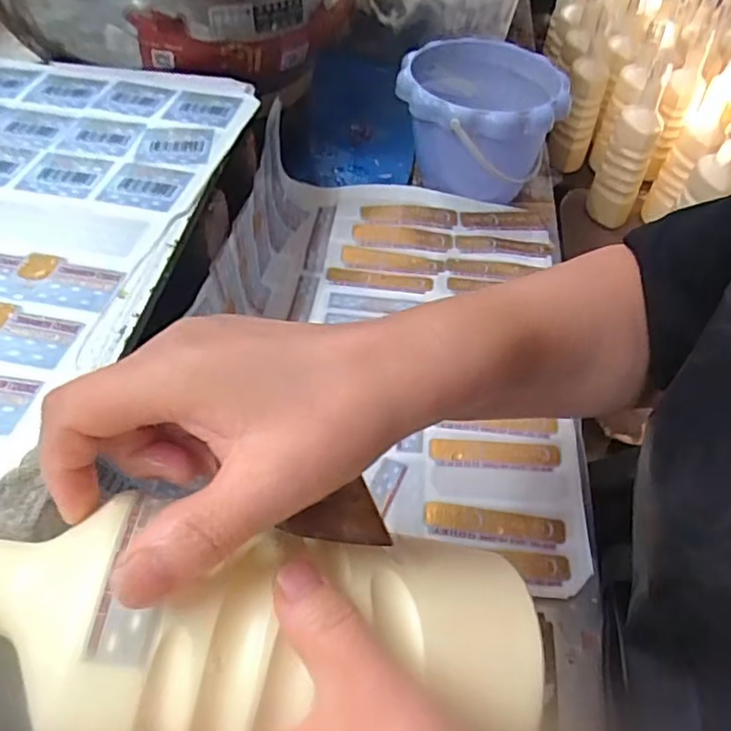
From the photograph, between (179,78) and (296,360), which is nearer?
(296,360)

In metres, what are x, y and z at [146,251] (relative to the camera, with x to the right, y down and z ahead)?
(-0.122, -0.064, 0.380)

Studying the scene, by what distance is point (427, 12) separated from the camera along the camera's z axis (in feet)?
2.653

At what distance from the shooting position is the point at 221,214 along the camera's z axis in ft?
1.461

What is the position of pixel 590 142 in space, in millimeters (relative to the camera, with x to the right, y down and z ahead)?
(442, -433, 1222)

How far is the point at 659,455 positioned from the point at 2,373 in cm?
31.8

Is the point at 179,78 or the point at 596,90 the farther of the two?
the point at 596,90

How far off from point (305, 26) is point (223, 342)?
42.7 centimetres

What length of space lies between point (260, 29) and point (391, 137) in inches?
9.74

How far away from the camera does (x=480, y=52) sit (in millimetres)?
631

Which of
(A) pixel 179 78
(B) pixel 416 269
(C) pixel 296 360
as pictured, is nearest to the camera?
(C) pixel 296 360

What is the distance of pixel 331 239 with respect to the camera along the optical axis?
1.968 feet

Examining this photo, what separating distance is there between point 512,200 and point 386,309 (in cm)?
21.3

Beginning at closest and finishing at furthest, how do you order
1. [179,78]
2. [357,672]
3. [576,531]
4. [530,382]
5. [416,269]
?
[357,672]
[530,382]
[576,531]
[179,78]
[416,269]

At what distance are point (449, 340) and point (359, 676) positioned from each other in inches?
4.82

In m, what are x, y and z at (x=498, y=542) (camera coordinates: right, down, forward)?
(0.088, 0.116, 0.397)

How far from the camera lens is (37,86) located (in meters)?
0.500

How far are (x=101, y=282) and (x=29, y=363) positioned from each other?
0.061 meters

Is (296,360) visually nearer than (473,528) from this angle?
Yes

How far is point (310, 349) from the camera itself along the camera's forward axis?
0.224 metres

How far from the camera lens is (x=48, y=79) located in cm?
50.6

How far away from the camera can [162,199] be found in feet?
1.348

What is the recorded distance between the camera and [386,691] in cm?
18.7
